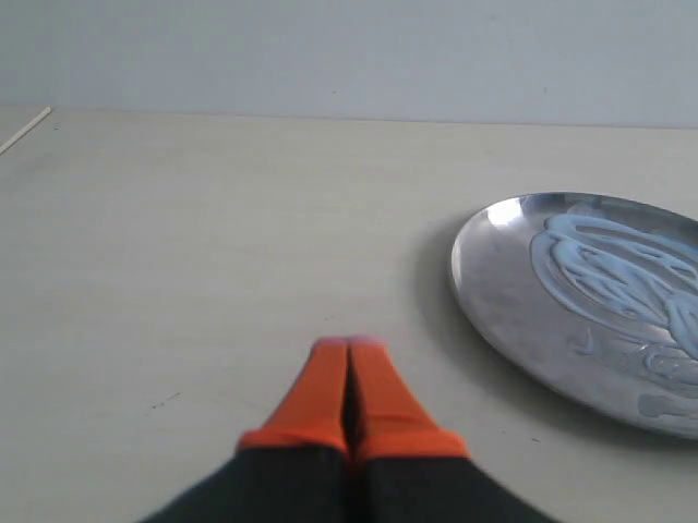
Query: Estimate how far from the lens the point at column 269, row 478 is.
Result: 6.7 cm
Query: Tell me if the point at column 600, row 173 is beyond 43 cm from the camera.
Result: Yes
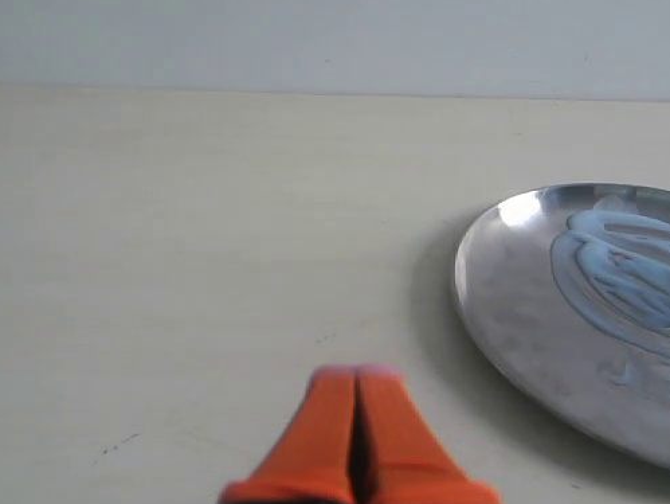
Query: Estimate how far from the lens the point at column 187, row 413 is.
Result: 33.0 cm
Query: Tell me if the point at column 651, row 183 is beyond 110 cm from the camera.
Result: No
